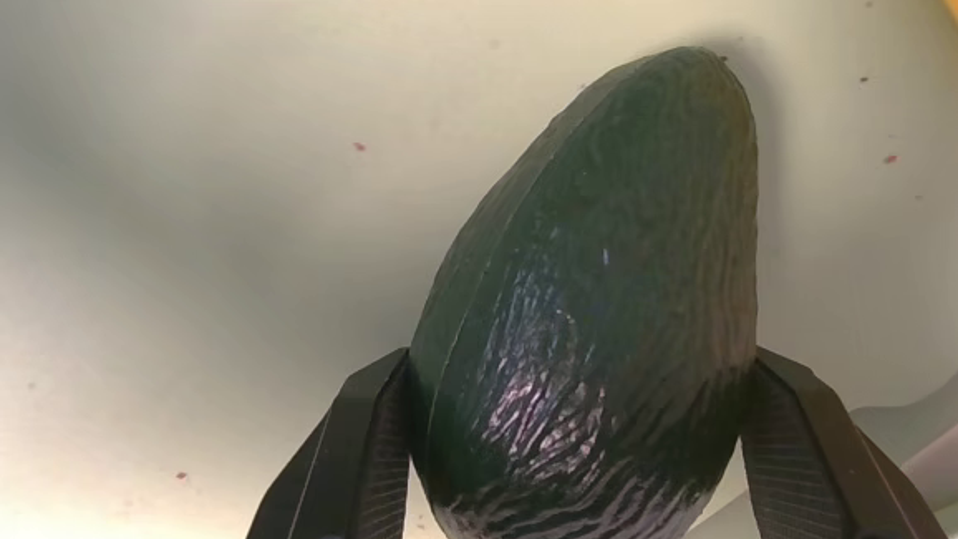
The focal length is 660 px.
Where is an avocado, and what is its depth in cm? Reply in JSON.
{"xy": [584, 349], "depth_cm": 9.5}
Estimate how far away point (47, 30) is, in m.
0.119
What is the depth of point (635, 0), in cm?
12.2
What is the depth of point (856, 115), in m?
0.131
